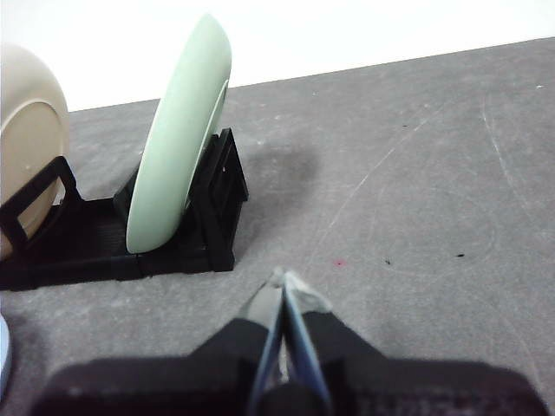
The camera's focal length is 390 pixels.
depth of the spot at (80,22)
714 mm from the camera.
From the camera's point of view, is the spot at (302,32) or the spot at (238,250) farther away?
The spot at (302,32) lies farther out.
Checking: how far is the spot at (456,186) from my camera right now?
About 366 mm.
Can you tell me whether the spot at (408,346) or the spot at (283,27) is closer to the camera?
Going with the spot at (408,346).
